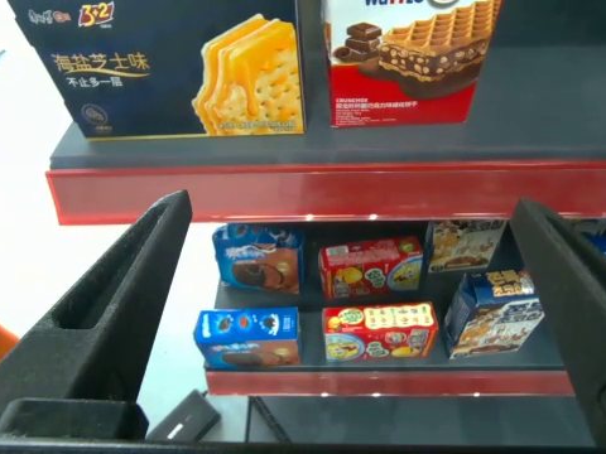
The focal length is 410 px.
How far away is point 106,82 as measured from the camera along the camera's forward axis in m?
0.248

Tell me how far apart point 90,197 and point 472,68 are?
25.2 cm

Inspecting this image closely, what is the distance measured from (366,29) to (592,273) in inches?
6.94

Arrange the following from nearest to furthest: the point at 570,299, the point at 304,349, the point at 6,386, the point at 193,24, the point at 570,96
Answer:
the point at 6,386 < the point at 570,299 < the point at 193,24 < the point at 570,96 < the point at 304,349

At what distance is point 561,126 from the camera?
272 millimetres

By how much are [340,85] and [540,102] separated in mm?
155

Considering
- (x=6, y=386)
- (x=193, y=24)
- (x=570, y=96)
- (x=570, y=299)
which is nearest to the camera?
(x=6, y=386)

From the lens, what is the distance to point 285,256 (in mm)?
589

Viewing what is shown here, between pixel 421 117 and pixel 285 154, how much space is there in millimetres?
91

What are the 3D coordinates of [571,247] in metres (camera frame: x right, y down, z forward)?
(0.067, 0.005, 0.100)

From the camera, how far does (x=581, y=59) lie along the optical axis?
323 mm

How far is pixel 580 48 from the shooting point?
33.4cm

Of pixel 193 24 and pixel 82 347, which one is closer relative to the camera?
pixel 82 347

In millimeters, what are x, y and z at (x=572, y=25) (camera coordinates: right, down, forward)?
(240, -179, 357)

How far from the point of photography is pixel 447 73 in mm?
241

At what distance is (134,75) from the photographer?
243 mm

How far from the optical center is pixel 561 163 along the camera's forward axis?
0.230 meters

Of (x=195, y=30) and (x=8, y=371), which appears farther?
(x=195, y=30)

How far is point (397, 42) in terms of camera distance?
0.227 meters

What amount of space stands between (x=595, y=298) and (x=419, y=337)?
1.552ft

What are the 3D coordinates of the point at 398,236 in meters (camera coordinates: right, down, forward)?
(0.137, 0.014, 0.588)

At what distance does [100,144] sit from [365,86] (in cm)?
17.4
